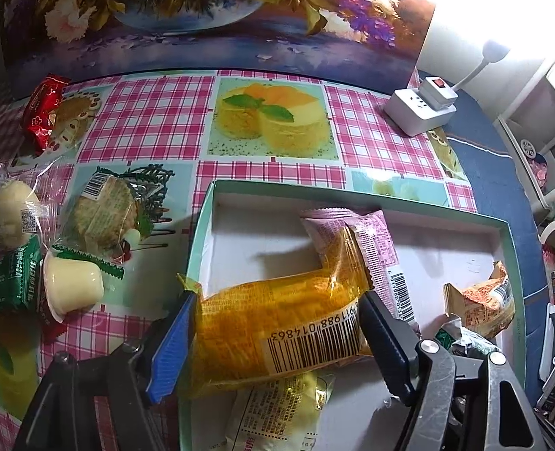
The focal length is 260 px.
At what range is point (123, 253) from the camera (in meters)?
0.163

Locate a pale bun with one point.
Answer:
(10, 212)

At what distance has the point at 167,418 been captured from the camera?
12.3cm

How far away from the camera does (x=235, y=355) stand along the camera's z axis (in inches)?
4.12

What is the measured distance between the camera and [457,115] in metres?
0.312

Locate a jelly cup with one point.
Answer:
(72, 281)

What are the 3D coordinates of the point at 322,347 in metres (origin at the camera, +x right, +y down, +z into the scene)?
(0.021, 0.056, 0.109)

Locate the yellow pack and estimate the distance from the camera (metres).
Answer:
[279, 327], 0.110 metres

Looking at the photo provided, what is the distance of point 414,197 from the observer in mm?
221

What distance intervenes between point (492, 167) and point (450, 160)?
11.0 cm

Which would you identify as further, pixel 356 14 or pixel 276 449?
pixel 356 14

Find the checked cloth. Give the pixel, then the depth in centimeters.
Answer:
(144, 118), 21.4 centimeters

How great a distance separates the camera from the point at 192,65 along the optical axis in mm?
249

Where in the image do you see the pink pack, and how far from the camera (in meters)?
(363, 240), 0.148 meters

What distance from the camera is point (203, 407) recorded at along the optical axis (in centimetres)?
12.8

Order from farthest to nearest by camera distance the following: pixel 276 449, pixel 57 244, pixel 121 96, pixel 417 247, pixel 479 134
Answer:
pixel 479 134
pixel 121 96
pixel 417 247
pixel 57 244
pixel 276 449

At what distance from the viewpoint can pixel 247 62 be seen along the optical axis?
0.254m

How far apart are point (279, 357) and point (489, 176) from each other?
35.7 cm

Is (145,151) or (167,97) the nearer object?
(145,151)

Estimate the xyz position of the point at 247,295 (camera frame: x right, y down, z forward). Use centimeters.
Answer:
(-1.4, 3.4, 12.1)

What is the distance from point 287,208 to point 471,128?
35.5cm

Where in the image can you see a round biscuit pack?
(105, 212)

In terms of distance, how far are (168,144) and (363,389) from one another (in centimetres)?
24.7
